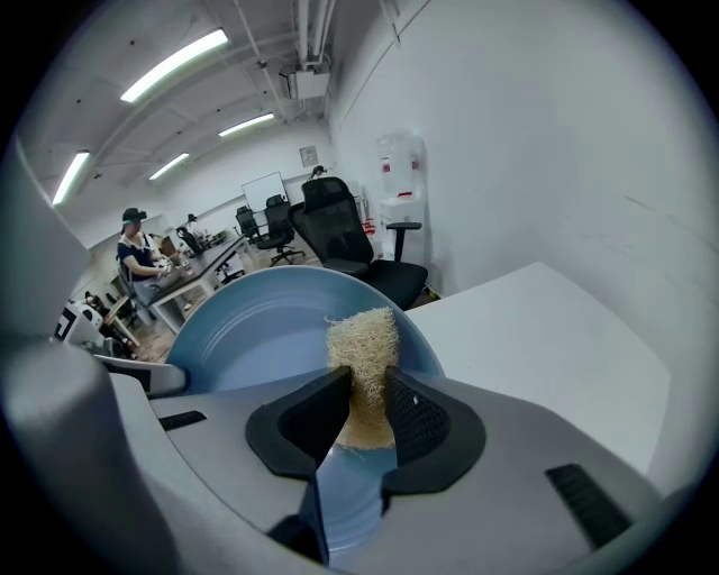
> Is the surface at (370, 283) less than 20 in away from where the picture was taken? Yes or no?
no
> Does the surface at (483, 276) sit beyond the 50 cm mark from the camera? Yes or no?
yes
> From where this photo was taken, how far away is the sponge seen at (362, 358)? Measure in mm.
104 mm
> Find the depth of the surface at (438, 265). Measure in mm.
1235 mm
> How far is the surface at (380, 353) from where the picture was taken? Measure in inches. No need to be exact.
4 in
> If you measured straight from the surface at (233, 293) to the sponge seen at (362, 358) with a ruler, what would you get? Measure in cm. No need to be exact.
13 cm
